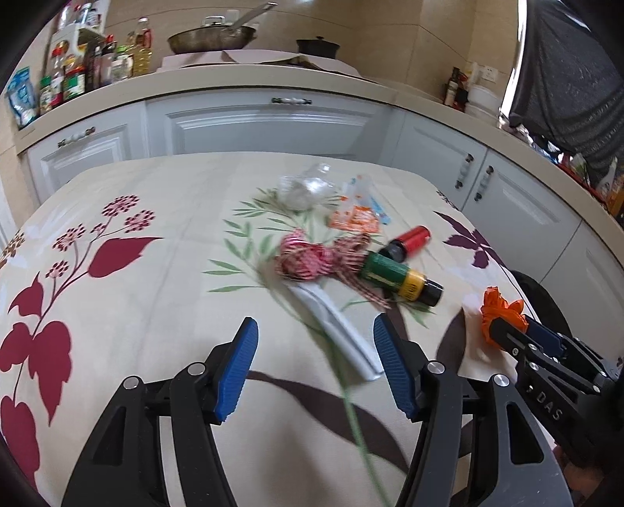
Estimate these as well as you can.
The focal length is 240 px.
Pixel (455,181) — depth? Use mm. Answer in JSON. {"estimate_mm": 627}
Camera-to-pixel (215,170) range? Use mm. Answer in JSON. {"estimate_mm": 316}
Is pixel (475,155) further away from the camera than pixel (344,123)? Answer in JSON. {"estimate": false}
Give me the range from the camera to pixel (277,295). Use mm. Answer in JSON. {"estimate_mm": 170}
